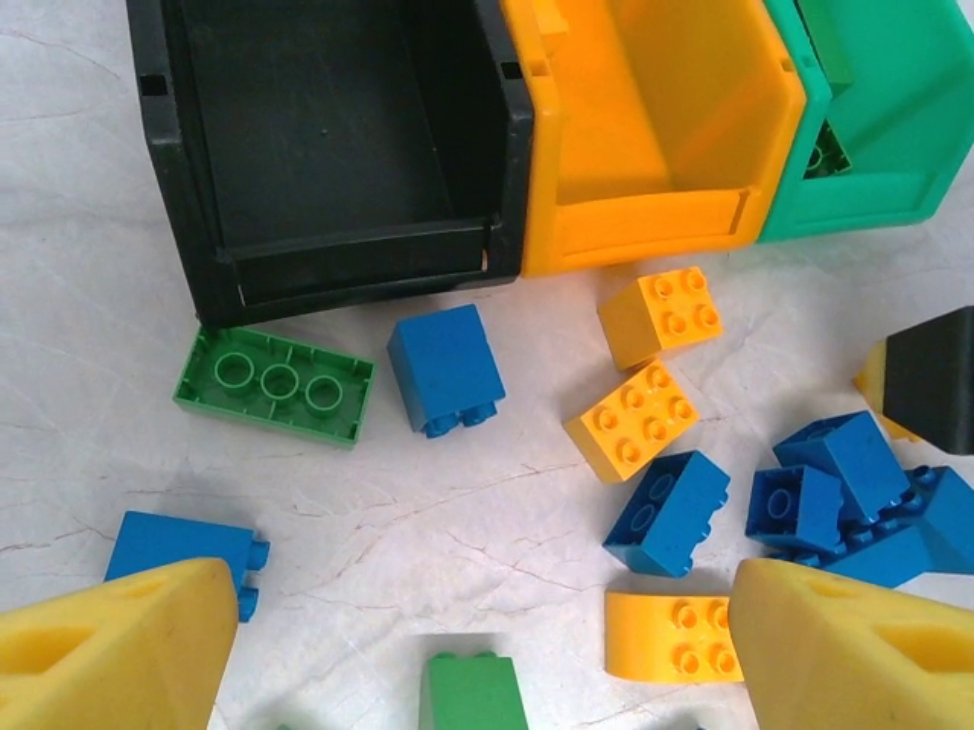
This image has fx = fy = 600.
Question: Once the picture is given a quarter turn to the right, is the orange lego at (620, 434) positioned lower or higher than the blue brick at (442, 356)?
Answer: Lower

Question: If the photo is rotated 180 degrees, on which side of the orange lego at (620, 434) does the blue brick at (442, 356) appear, right or left?
Answer: Right

